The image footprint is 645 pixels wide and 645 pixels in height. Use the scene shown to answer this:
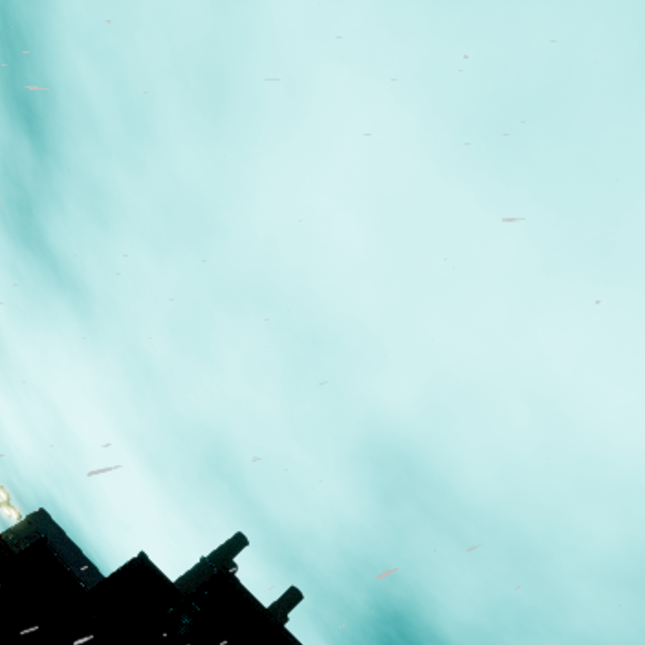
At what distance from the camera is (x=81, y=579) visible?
95.8 ft

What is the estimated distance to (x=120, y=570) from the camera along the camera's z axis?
14976 millimetres

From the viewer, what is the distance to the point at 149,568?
15168 millimetres

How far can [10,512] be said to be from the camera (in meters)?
31.9
